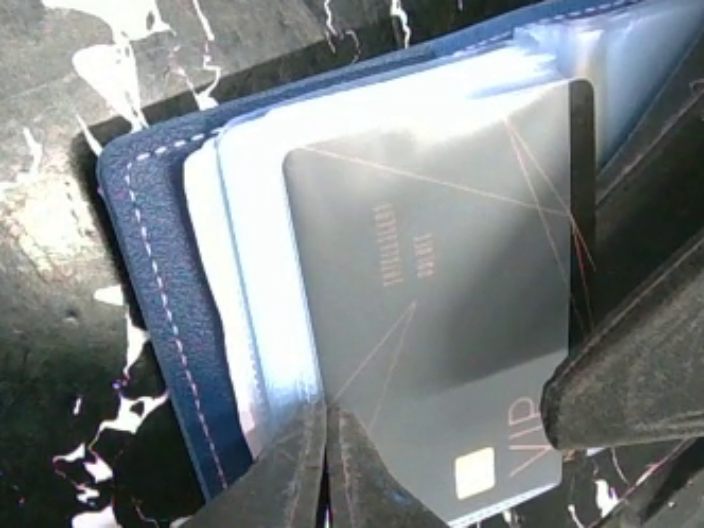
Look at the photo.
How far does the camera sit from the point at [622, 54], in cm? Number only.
14.7
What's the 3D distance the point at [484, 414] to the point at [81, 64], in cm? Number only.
9.6
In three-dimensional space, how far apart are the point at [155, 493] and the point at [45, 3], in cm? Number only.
8.0
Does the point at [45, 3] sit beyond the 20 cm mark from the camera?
no
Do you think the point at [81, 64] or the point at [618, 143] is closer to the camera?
point at [81, 64]
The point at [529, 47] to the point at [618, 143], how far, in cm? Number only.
2.5
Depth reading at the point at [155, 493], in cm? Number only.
14.2
